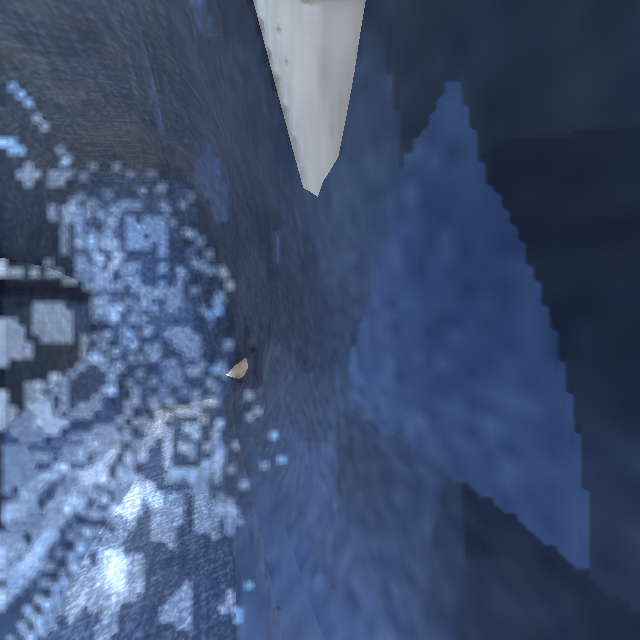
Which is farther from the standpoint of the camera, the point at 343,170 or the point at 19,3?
the point at 19,3

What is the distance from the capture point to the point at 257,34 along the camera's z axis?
0.099 m

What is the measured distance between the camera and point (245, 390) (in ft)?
1.104

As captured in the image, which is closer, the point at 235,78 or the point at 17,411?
the point at 235,78

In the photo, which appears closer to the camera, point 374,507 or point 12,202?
point 374,507

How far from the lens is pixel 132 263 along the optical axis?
1.398ft

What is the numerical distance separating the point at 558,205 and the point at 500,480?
0.059 metres

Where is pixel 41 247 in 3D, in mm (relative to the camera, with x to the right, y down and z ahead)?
(-333, -87, 314)

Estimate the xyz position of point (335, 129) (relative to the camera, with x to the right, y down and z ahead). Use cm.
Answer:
(0.5, -5.8, 8.0)

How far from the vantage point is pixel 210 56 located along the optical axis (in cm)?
15.1

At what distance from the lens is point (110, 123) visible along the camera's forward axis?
297 millimetres

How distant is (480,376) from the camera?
62 millimetres

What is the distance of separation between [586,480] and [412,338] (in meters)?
0.044

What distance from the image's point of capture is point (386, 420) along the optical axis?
0.309ft

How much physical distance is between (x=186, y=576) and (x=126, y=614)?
28 millimetres

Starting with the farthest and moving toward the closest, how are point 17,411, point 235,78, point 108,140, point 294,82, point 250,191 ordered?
point 108,140, point 17,411, point 250,191, point 235,78, point 294,82

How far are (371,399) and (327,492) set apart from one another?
66 mm

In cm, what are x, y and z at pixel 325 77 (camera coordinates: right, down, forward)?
(0.2, -6.8, 7.3)

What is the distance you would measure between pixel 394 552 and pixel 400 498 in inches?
0.79

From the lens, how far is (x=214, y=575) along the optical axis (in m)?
0.150

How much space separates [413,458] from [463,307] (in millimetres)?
52

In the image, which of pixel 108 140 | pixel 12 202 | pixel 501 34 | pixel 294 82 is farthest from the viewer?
pixel 108 140

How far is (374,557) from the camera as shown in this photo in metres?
0.099
